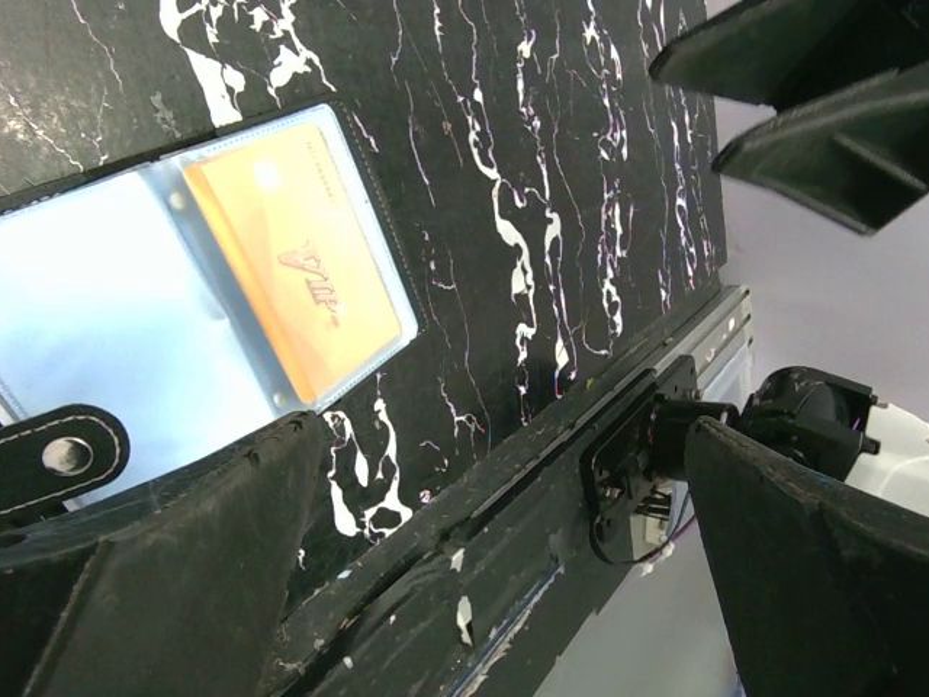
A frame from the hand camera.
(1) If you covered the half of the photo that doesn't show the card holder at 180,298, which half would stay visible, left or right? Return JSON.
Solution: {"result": "left"}
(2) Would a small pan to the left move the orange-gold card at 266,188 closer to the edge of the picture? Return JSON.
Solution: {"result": "no"}
